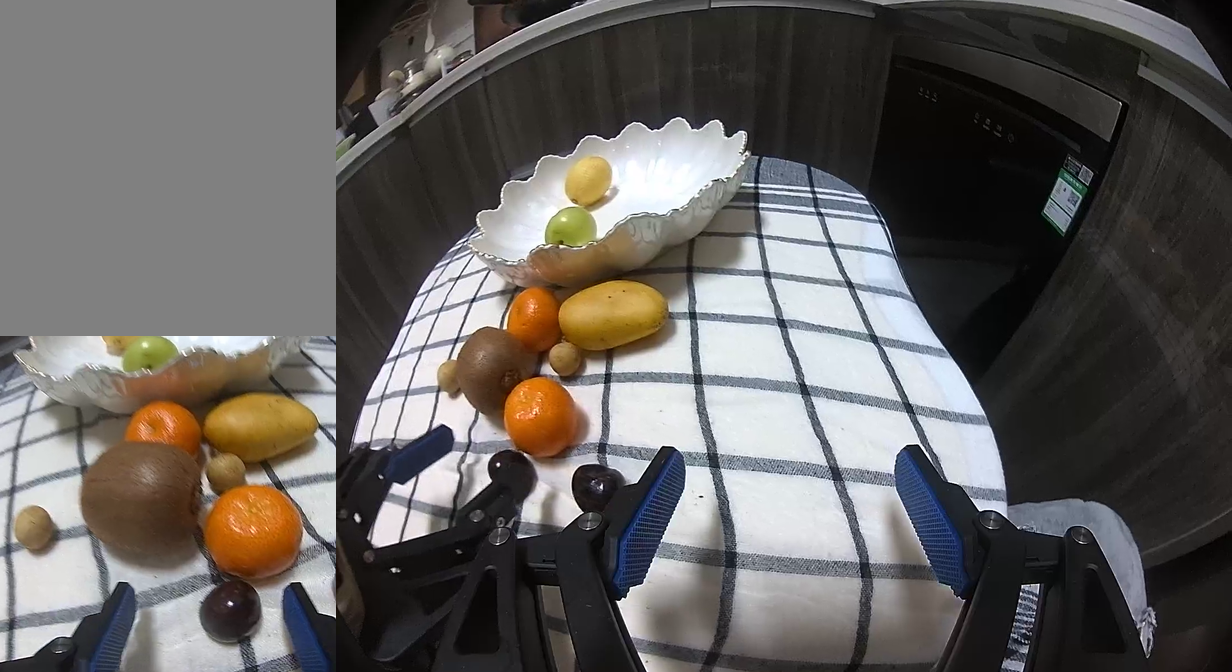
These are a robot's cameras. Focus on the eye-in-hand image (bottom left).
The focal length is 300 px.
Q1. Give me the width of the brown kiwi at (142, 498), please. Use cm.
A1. Approx. 5.7cm

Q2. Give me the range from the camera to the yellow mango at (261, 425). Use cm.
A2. Approx. 17.0cm

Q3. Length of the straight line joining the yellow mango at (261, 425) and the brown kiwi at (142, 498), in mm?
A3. Approx. 88mm

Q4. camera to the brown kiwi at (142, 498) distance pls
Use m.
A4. Approx. 0.125m

